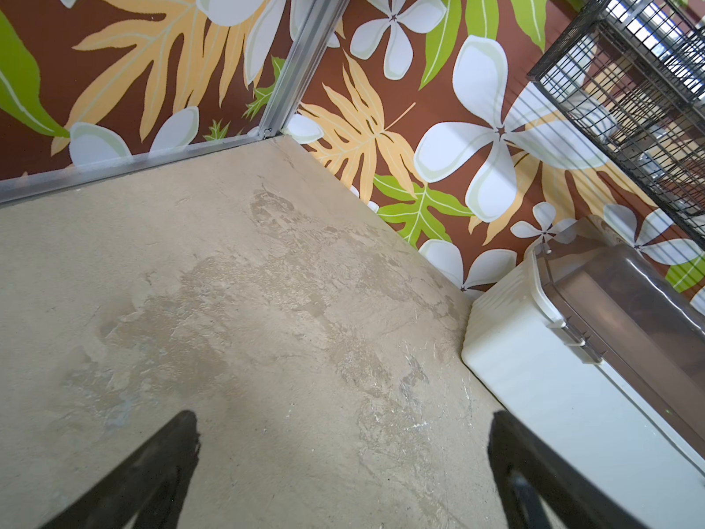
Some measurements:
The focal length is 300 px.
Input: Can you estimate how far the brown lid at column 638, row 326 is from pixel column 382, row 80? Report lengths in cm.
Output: It comes to 45.7 centimeters.
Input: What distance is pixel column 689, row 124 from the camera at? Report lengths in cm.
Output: 38.9 centimeters.
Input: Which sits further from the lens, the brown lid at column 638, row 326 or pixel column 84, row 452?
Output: The brown lid at column 638, row 326 is farther.
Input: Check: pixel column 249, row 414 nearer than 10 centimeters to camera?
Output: no
